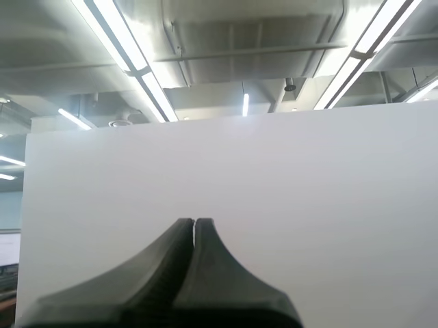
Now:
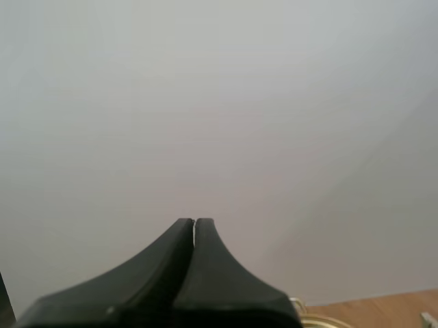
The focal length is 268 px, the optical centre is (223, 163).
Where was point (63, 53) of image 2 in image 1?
[123, 223]
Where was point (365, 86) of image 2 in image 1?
[375, 274]
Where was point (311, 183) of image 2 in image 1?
out of view
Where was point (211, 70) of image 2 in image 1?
[241, 249]
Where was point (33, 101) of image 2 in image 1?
[89, 259]
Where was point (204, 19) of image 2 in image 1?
[238, 207]
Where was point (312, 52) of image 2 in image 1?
[327, 241]
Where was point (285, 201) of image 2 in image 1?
out of view
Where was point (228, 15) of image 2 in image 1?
[258, 205]
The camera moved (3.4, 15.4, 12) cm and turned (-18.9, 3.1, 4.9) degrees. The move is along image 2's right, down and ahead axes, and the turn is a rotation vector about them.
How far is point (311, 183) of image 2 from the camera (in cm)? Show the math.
Same point in image 1: out of view, so can't triangulate
Depth: about 50.5 cm
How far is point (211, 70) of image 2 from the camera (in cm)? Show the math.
Same point in image 1: (241, 249)
Lens distortion: small
Without the rotation = (241, 249) rotated by (18.9, -3.1, -4.9) degrees = (229, 157)
Parallax in y = 157 - 70 = 87 px
Pixels from centre = 157 - 163 = -6 px
Depth = (focal length * move down - pixels from centre * move ahead) / parallax = (268 * 15.4 - (-6) * 12) / 87 = (4127.2 - (-72)) / 87 = 4199.2 / 87 = 48.3 cm
